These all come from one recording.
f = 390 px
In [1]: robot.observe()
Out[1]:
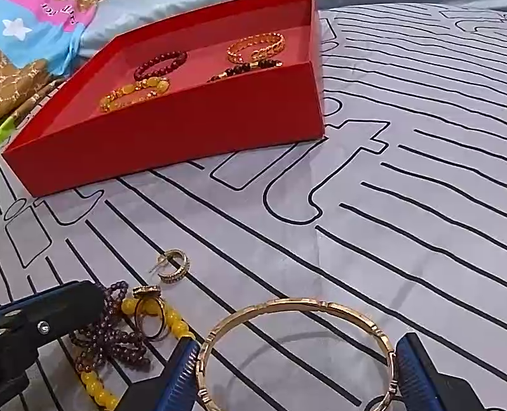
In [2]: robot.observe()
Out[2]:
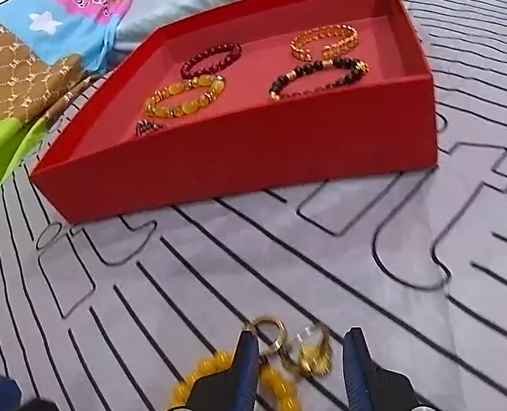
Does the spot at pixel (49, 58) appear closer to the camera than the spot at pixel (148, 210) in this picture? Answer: No
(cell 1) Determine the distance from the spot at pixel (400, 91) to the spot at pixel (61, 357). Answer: About 267 millimetres
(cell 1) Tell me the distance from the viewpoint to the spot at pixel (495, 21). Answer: About 335 millimetres
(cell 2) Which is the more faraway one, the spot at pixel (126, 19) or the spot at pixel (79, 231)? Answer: The spot at pixel (126, 19)
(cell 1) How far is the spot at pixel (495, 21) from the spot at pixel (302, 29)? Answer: About 213 millimetres
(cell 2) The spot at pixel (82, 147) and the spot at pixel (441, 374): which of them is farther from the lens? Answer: The spot at pixel (82, 147)
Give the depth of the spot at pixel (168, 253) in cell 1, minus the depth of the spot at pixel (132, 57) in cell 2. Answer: -149 millimetres
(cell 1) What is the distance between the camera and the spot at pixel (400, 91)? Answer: About 255 millimetres
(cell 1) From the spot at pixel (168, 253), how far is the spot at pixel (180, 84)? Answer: About 223 millimetres
